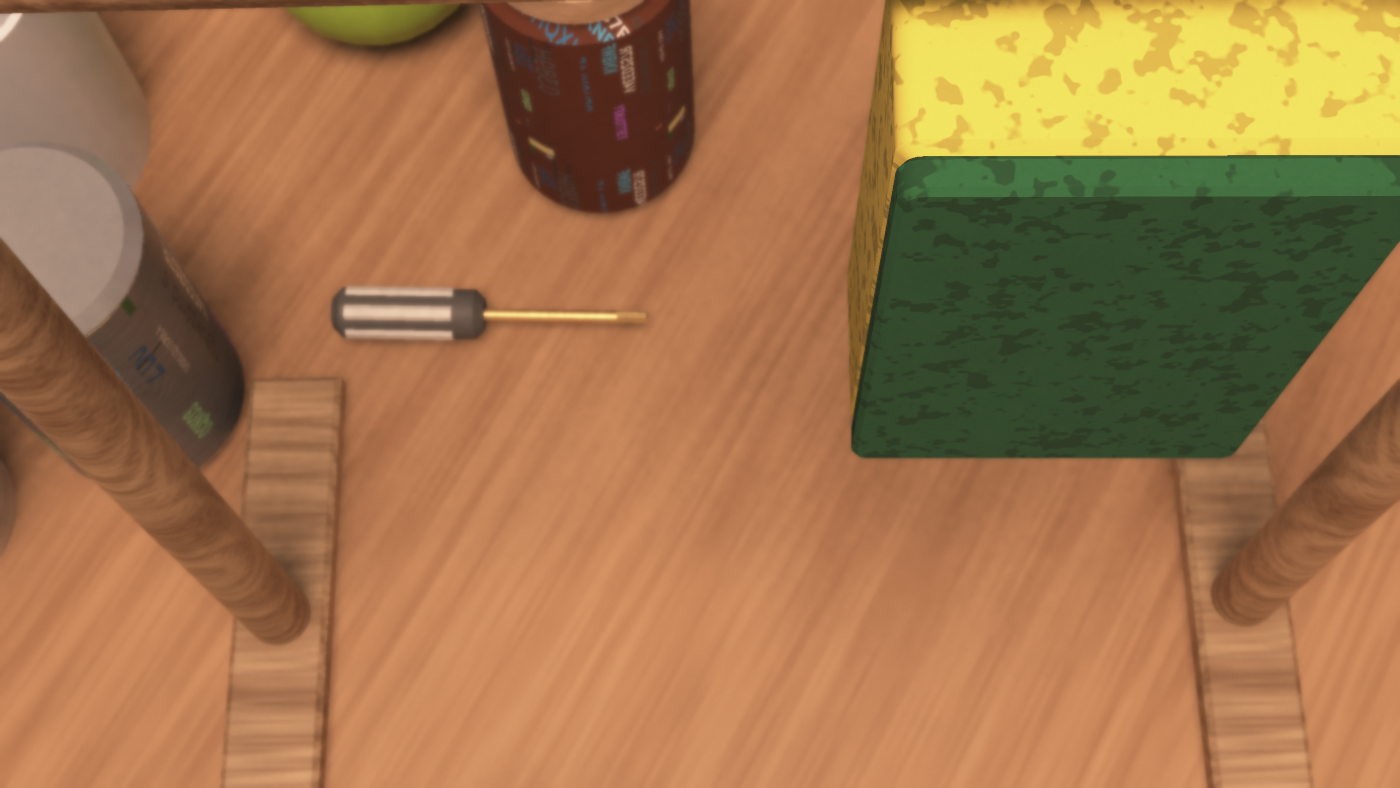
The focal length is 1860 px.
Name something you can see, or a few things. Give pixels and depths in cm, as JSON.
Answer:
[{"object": "screwdriver", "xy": [440, 313], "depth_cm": 61.1}]

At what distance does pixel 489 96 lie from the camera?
0.659 m

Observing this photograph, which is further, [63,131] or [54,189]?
[63,131]

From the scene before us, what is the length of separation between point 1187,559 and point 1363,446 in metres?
0.152

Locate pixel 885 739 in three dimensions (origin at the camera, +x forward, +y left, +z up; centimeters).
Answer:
(57.7, -5.7, -10.7)

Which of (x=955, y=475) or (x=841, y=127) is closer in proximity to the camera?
(x=955, y=475)

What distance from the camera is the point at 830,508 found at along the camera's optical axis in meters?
0.603

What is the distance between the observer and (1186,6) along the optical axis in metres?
0.251

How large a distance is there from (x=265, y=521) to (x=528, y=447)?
8.7cm

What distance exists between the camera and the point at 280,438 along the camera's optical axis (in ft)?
1.976

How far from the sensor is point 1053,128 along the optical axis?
0.802 ft

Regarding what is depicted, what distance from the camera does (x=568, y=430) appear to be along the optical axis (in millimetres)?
614

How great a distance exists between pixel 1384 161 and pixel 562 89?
1.141 feet

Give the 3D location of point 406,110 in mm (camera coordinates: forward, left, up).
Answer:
(658, 104, 100)

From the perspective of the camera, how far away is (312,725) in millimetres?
569

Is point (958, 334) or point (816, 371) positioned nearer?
point (958, 334)

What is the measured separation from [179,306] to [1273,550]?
31.9cm

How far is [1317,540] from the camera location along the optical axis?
490 millimetres
